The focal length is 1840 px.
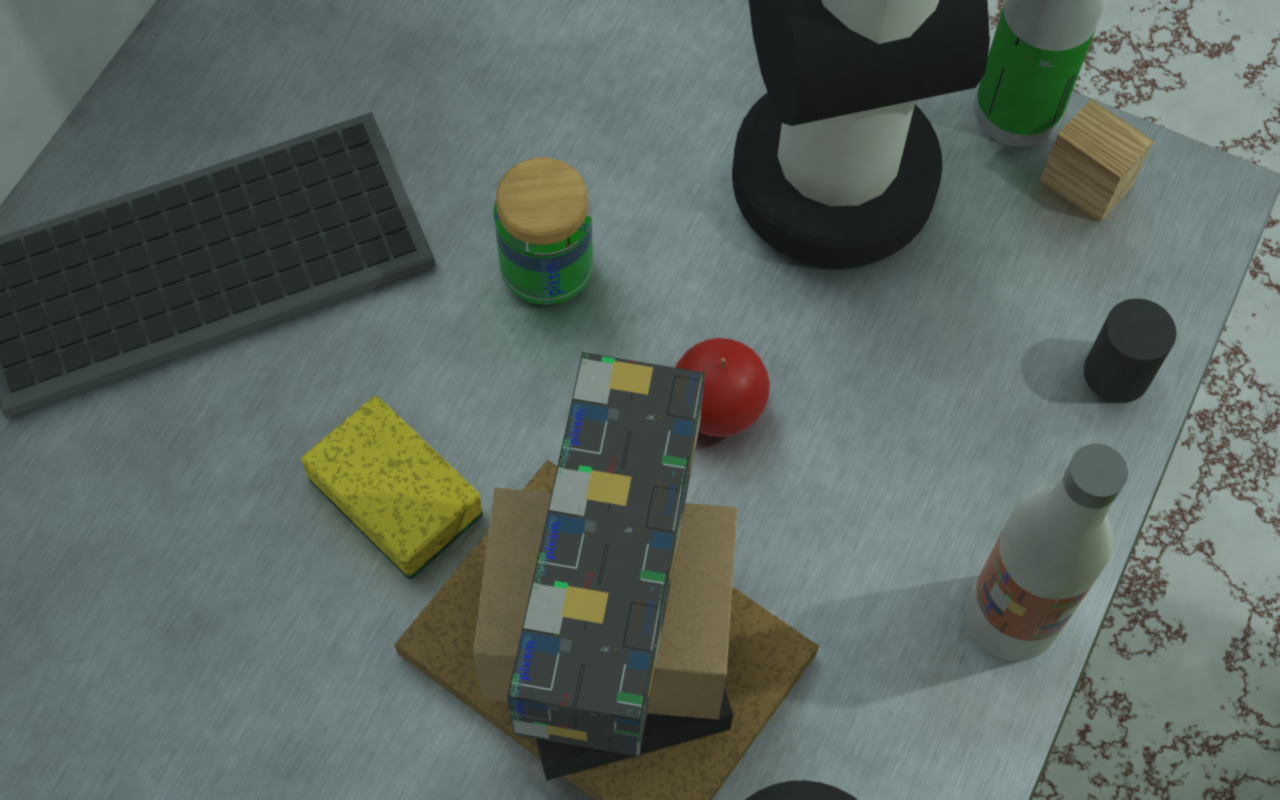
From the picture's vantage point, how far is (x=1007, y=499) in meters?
1.197

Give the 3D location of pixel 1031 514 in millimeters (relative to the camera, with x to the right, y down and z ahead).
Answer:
(216, 63, 1017)

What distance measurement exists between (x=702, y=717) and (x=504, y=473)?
0.738 ft

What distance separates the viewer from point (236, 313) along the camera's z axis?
4.047 feet

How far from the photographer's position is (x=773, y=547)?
3.873ft

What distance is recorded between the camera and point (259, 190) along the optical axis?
1.272m

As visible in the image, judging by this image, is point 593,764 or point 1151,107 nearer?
point 593,764

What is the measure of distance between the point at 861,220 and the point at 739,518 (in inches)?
8.79

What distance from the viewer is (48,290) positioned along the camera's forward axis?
123.7 centimetres

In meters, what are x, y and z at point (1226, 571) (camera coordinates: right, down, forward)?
(0.626, 0.183, 1.964)

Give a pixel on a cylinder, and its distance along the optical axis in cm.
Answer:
(1129, 350), 117.3 cm

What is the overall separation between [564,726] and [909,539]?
32.7 cm

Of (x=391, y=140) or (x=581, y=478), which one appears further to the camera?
(x=391, y=140)

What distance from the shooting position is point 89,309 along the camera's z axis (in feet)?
4.038

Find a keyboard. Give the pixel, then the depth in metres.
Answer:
[201, 261], 1.248 metres

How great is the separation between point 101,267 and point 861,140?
516 mm

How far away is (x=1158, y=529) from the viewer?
1984mm

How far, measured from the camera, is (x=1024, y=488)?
120.0cm

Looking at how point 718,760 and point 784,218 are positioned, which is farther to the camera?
point 784,218
